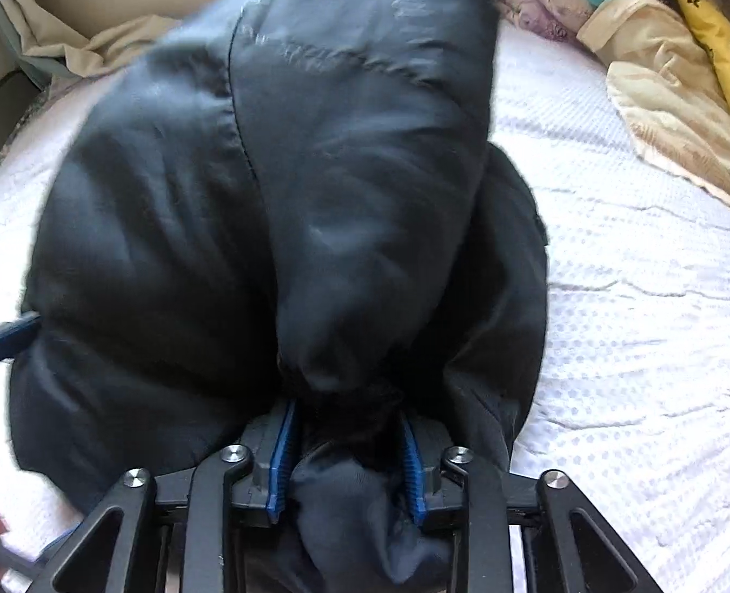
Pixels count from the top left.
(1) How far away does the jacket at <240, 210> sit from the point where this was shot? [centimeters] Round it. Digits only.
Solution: 9
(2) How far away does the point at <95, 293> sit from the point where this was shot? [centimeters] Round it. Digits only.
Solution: 8
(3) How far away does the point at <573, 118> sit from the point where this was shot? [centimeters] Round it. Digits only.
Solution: 22
